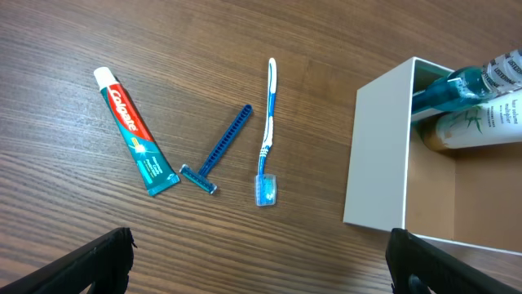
[request] Suppose wrapping paper unrolled sideways across the frame reached the Colgate toothpaste tube first and the blue mouthwash bottle at (474, 84) second. Which edge, right or left, did it start at?
A) right B) left
[reply] B) left
[request] If this image were split down the middle into two tiles, which tile would lack the Colgate toothpaste tube, left or right?
A) right B) left
[reply] A) right
[request] If the photo is revealed on screen with an upward wipe, which of the Colgate toothpaste tube or the blue mouthwash bottle at (474, 84) shows up first?
A) the Colgate toothpaste tube B) the blue mouthwash bottle
[reply] A) the Colgate toothpaste tube
